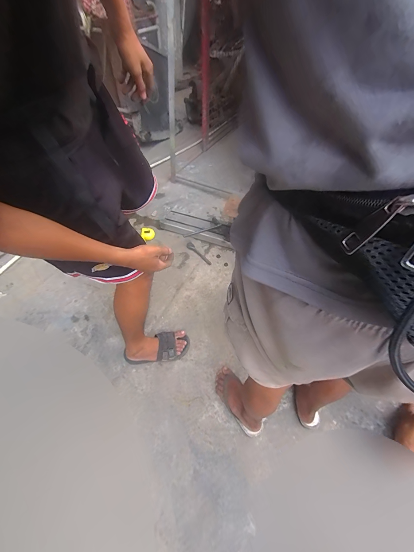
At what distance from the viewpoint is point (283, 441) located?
2.885ft

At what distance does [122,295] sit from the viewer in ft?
2.421

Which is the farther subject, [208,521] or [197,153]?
[197,153]

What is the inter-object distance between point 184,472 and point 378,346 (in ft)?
2.834

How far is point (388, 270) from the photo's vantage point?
13.6cm

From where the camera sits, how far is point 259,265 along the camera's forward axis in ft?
0.768

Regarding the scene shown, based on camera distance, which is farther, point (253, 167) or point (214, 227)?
point (253, 167)

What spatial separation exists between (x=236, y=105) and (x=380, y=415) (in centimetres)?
249.8

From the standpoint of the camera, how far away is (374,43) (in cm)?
9.2

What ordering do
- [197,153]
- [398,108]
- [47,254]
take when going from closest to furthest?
[398,108]
[47,254]
[197,153]

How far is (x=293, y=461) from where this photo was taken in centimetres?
84.0

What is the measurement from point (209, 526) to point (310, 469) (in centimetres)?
35.4

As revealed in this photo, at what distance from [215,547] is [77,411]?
0.584m

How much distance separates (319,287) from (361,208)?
0.274 feet

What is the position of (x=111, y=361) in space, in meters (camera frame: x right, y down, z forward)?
(-0.394, 0.350, 1.049)

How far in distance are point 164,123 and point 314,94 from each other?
8.159 ft

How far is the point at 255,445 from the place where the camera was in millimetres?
877

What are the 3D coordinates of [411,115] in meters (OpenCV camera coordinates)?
(0.079, -0.062, 0.099)

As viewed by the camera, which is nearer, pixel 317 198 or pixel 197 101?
pixel 317 198

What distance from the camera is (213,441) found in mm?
881

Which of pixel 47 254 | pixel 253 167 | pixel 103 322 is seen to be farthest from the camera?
pixel 253 167

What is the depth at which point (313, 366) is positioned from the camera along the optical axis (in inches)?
11.07

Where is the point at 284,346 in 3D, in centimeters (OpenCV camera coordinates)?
(9.1, 8.3, 30.0)
